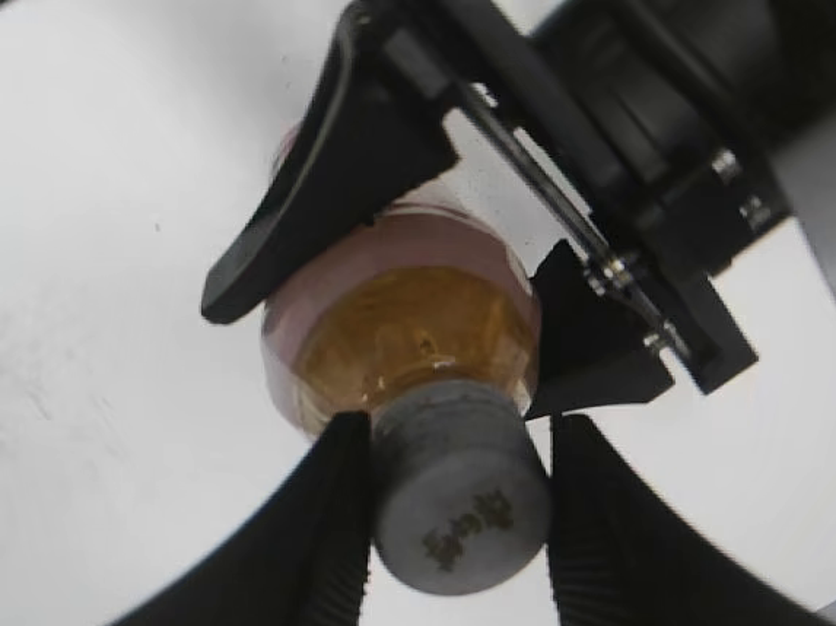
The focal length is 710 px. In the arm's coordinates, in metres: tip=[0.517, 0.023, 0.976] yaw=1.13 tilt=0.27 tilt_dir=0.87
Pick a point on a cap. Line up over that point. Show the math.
Cap: pixel (458, 502)
Where the gripper would land: (463, 473)
Gap right in the image: about -0.005 m
Gap up in the image: about 0.005 m (measured in the arm's xy plane; from this camera angle, the point appears below the landing spot)
Image right, in the arm's axes = (cos(yaw), sin(yaw)) = (cos(1.13), sin(1.13)) = (0.427, 0.904)
Image up, in the arm's axes = (-sin(yaw), cos(yaw)) = (-0.904, 0.427)
Move = gap right * image right + gap up * image up = -0.005 * (0.427, 0.904) + 0.005 * (-0.904, 0.427) = (-0.007, -0.002) m
Target = tip + move = (0.517, 0.023) + (-0.007, -0.002) = (0.510, 0.021) m
Length of the move = sqrt((-0.007)^2 + (-0.002)^2) = 0.007 m
Lined up before moving (within 0.02 m)? 0.007 < 0.02, so yes
